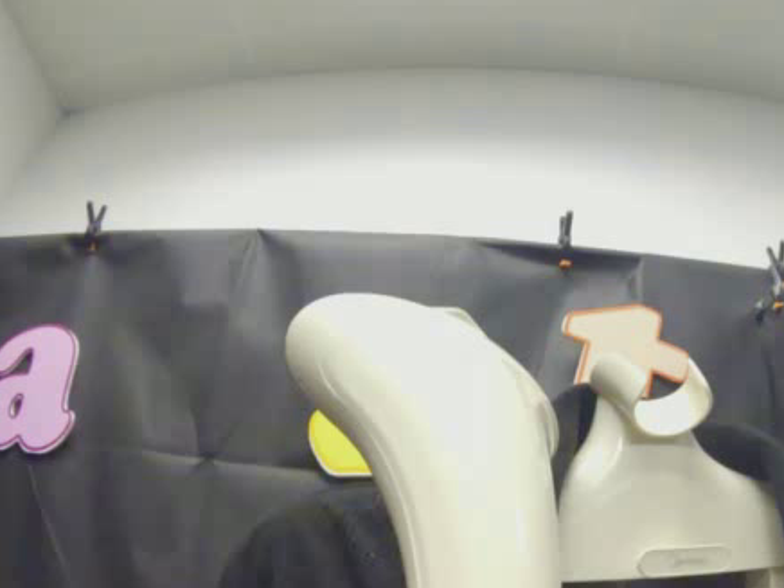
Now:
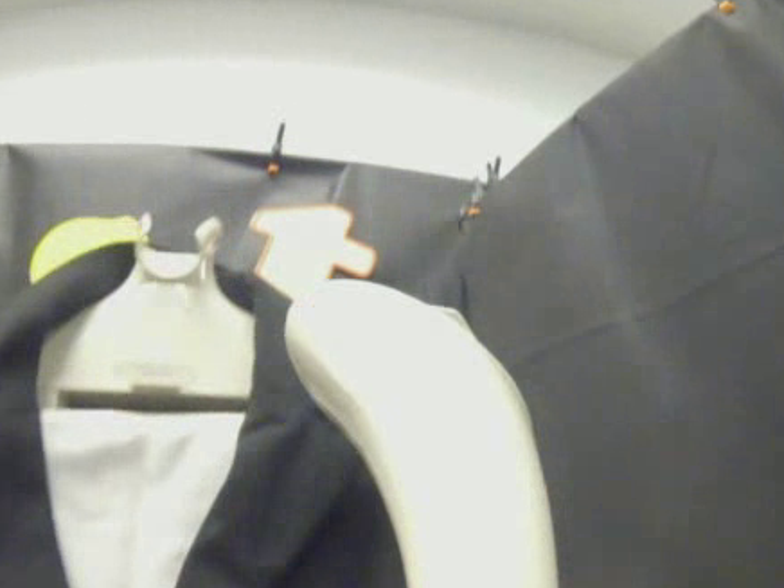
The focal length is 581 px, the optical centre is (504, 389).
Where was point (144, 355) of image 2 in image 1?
[661, 531]
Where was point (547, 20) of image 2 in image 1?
[759, 88]
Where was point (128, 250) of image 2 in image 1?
[591, 399]
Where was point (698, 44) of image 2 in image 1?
out of view
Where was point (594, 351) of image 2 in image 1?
out of view
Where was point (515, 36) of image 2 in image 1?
[731, 108]
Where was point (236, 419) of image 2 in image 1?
out of view
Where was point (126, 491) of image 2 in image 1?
out of view
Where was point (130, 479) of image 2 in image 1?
out of view
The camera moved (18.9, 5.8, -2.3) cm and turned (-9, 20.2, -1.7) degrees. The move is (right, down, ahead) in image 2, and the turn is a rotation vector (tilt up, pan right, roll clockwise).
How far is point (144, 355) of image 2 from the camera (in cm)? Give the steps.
In image 1: (661, 531)
Lens distortion: too large to triangulate
Depth by eye ≈ 29.3 cm
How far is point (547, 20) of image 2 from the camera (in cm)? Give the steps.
In image 1: (759, 88)
Lens distortion: too large to triangulate
Depth by eye ≈ 155.6 cm
